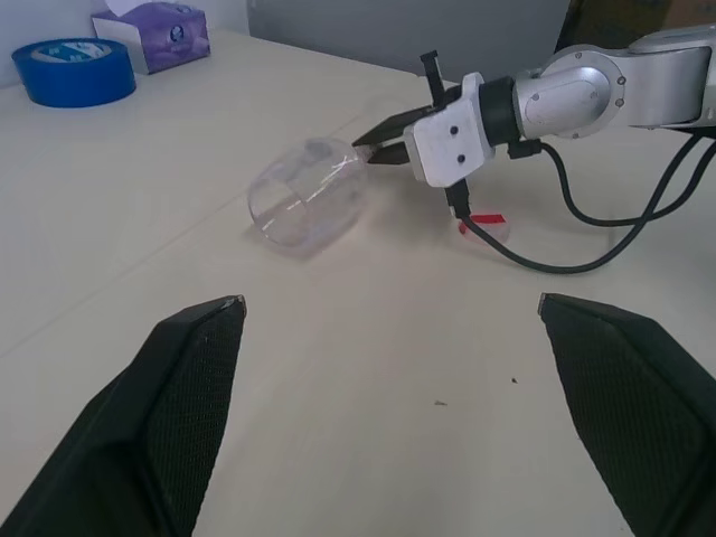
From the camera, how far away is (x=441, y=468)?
0.677 feet

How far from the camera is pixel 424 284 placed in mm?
305

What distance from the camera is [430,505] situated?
19.3cm

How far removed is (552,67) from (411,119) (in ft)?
0.32

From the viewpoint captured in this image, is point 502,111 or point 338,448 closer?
point 338,448

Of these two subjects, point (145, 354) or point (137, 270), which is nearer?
point (145, 354)

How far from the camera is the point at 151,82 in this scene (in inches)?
23.22

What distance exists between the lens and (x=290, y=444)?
0.21 metres

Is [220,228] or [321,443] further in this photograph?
[220,228]

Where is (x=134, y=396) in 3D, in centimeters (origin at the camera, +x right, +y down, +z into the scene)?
(-3.2, 1.8, 6.2)

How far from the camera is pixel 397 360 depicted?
255 mm

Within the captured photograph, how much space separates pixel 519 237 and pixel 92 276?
1.027 ft

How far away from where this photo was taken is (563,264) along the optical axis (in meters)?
0.33

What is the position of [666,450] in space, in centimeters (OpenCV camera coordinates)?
(4.5, 2.6, 6.3)

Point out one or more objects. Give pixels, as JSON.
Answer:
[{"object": "glass", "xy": [308, 206]}]

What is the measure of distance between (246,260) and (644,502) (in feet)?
0.92

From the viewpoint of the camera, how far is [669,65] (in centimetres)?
25.6

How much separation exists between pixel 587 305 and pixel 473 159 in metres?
0.23
